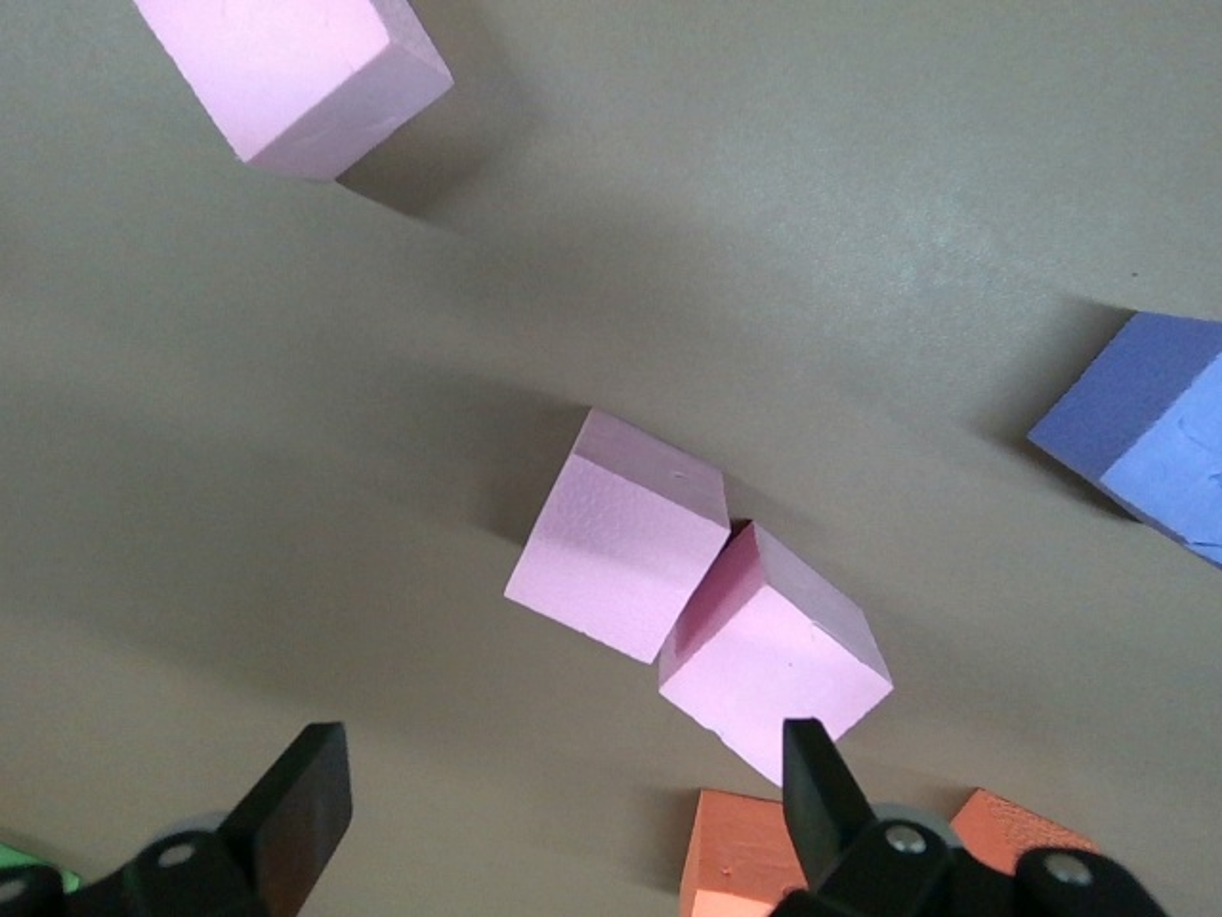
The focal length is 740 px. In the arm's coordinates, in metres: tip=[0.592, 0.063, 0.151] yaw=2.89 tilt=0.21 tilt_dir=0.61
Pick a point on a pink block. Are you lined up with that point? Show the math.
Pink block: at (631, 533)
Spot straight below the gripper: (617, 562)
Error right in the picture ≈ 0.005 m
Error up in the picture ≈ 0.010 m
Picture right, in the arm's axes = (cos(yaw), sin(yaw)) = (cos(2.89), sin(2.89)) = (-0.969, 0.249)
Picture up, in the arm's axes = (-sin(yaw), cos(yaw)) = (-0.249, -0.969)
Move = error right × picture right + error up × picture up = 0.005 × (-0.969, 0.249) + 0.010 × (-0.249, -0.969) = (-0.007, -0.008) m
Target = tip + move = (0.592, 0.063) + (-0.007, -0.008) = (0.585, 0.055) m
Length of the move = √((-0.007)² + (-0.008)²) = 0.011 m
Lined up (within 0.02 m)? 0.011 < 0.02, so yes
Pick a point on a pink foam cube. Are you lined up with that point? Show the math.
Pink foam cube: at (766, 648)
Spot straight below the gripper: (617, 562)
Error right in the picture ≈ 0.052 m
Error up in the picture ≈ -0.032 m
Picture right, in the arm's axes = (cos(yaw), sin(yaw)) = (cos(2.89), sin(2.89)) = (-0.969, 0.249)
Picture up, in the arm's axes = (-sin(yaw), cos(yaw)) = (-0.249, -0.969)
Move = error right × picture right + error up × picture up = 0.052 × (-0.969, 0.249) + (-0.032) × (-0.249, -0.969) = (-0.042, 0.044) m
Target = tip + move = (0.592, 0.063) + (-0.042, 0.044) = (0.550, 0.107) m
Length of the move = √((-0.042)² + 0.044²) = 0.061 m
Lined up (within 0.02 m)? 0.061 ≥ 0.02, so no
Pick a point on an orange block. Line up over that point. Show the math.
Orange block: at (999, 830)
Spot straight below the gripper: (617, 562)
Error right in the picture ≈ 0.155 m
Error up in the picture ≈ -0.134 m
Picture right, in the arm's axes = (cos(yaw), sin(yaw)) = (cos(2.89), sin(2.89)) = (-0.969, 0.249)
Picture up, in the arm's axes = (-sin(yaw), cos(yaw)) = (-0.249, -0.969)
Move = error right × picture right + error up × picture up = 0.155 × (-0.969, 0.249) + (-0.134) × (-0.249, -0.969) = (-0.117, 0.168) m
Target = tip + move = (0.592, 0.063) + (-0.117, 0.168) = (0.475, 0.231) m
Length of the move = √((-0.117)² + 0.168²) = 0.205 m
Lined up before the move (within 0.02 m)? 0.205 ≥ 0.02, so no
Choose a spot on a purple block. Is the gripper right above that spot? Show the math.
Purple block: at (1135, 425)
Spot straight below the gripper: (617, 562)
Error right in the picture ≈ 0.162 m
Error up in the picture ≈ 0.048 m
Picture right, in the arm's axes = (cos(yaw), sin(yaw)) = (cos(2.89), sin(2.89)) = (-0.969, 0.249)
Picture up, in the arm's axes = (-sin(yaw), cos(yaw)) = (-0.249, -0.969)
Move = error right × picture right + error up × picture up = 0.162 × (-0.969, 0.249) + 0.048 × (-0.249, -0.969) = (-0.169, -0.006) m
Target = tip + move = (0.592, 0.063) + (-0.169, -0.006) = (0.423, 0.057) m
Length of the move = √((-0.169)² + (-0.006)²) = 0.169 m
Lined up (within 0.02 m)? 0.169 ≥ 0.02, so no
